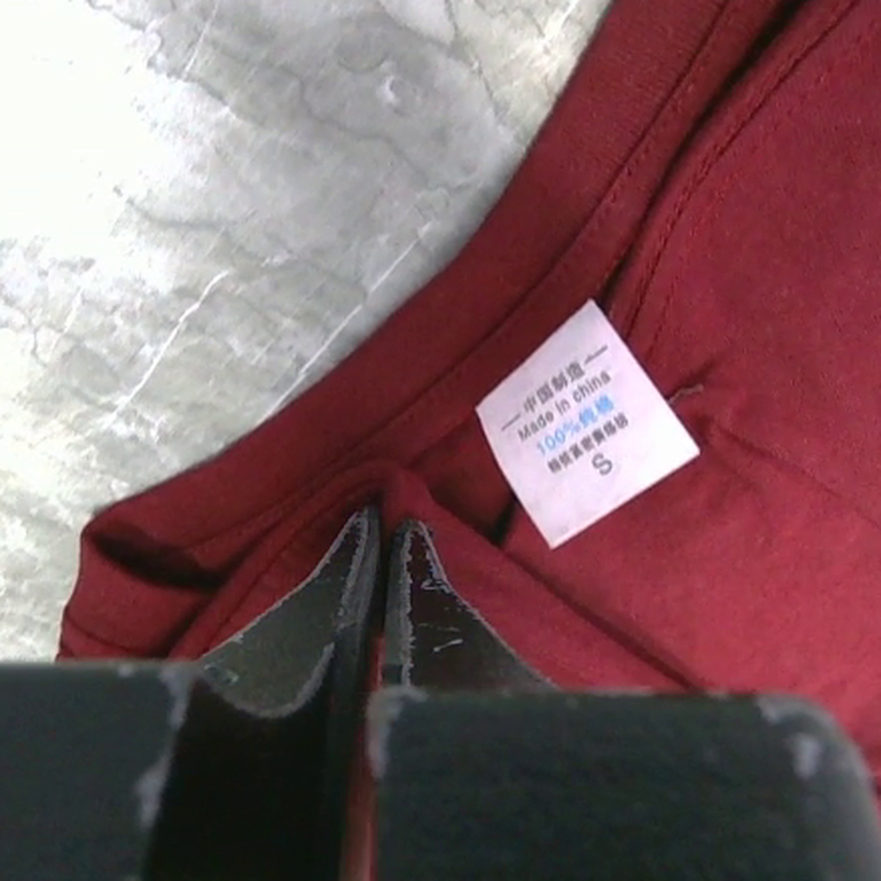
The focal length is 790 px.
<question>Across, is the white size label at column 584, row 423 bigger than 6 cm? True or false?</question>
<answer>false</answer>
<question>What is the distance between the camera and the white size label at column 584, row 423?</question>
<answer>5 in</answer>
